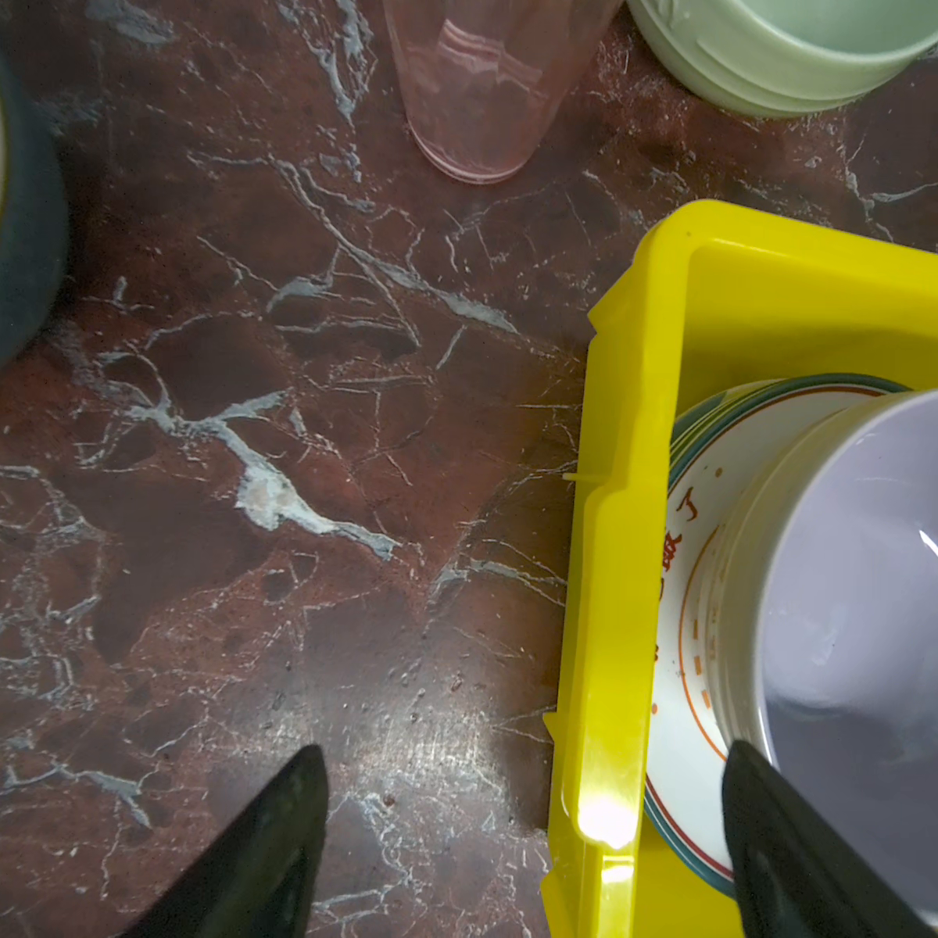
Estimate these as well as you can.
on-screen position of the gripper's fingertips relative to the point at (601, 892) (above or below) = above
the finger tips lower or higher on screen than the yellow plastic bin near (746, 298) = lower
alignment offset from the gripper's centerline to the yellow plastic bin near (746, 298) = right: 7 cm, then up: 6 cm
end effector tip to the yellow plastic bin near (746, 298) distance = 15 cm
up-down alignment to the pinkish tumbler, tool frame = up: 12 cm
